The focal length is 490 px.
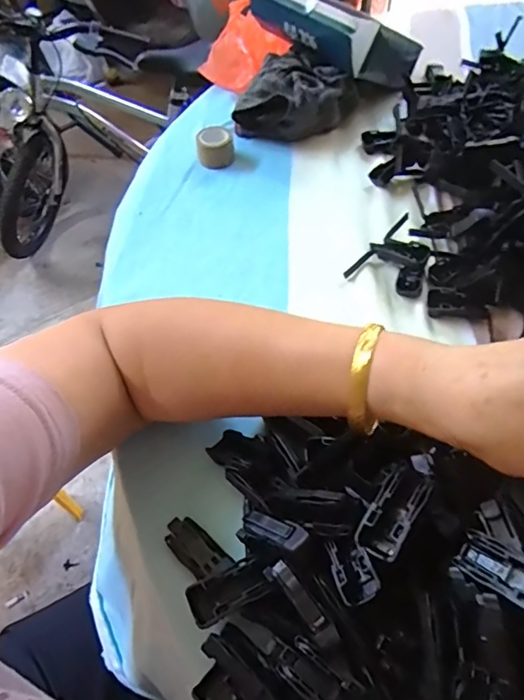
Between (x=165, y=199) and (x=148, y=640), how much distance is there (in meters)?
0.372

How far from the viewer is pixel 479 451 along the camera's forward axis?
0.197 meters

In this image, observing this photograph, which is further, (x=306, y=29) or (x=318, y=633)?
(x=306, y=29)

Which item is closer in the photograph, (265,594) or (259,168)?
(265,594)

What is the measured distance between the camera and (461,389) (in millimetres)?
196

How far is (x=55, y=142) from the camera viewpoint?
149.7 centimetres

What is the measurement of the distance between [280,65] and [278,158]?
0.350 ft

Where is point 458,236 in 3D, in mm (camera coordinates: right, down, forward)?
(166, -96, 417)

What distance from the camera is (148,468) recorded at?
1.034ft

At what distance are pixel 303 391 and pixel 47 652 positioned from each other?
0.444 m

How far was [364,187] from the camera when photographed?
492mm

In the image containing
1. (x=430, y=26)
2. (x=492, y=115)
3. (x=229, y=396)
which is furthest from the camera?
(x=430, y=26)

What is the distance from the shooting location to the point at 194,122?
0.572m

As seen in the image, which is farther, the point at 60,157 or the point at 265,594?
the point at 60,157

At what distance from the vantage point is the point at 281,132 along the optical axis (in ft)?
1.694

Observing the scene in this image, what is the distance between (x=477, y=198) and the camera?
1.416 feet

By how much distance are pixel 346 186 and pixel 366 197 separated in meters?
0.024

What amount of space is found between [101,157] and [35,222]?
0.595 metres

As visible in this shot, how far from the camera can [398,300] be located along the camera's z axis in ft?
1.318

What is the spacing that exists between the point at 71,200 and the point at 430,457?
6.440 ft

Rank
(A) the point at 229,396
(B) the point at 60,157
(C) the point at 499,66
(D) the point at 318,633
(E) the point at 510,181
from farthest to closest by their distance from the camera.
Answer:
(B) the point at 60,157
(C) the point at 499,66
(E) the point at 510,181
(A) the point at 229,396
(D) the point at 318,633

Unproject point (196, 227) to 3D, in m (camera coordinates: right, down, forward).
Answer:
(-0.060, -0.112, 0.454)

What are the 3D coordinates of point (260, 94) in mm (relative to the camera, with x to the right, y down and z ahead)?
(-1, -272, 527)
